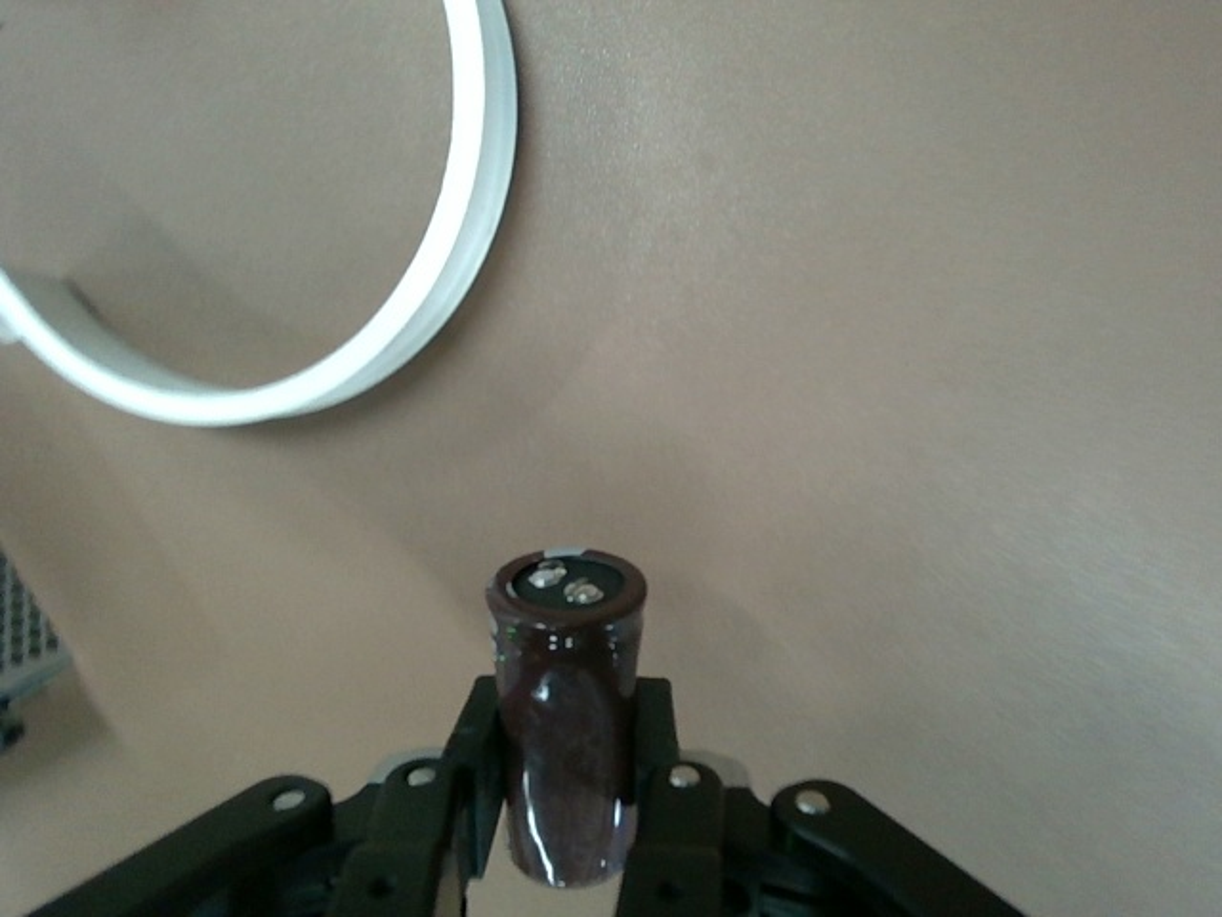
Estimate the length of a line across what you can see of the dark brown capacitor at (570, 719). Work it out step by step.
Actual size ≈ 2.5 cm
Endpoints: (501, 719), (631, 719)
Apparent size = 631 - 501 = 130 px
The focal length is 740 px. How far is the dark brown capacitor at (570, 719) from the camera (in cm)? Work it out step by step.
Distance = focal length · actual size / apparent size = 740 · 2.5 / 130 = 14.2 cm
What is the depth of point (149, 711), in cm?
24.2
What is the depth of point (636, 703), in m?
0.146
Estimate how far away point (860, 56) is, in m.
0.173
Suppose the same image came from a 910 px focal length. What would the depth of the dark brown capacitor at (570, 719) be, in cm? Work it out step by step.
Distance = focal length · actual size / apparent size = 910 · 2.5 / 130 = 17.5 cm
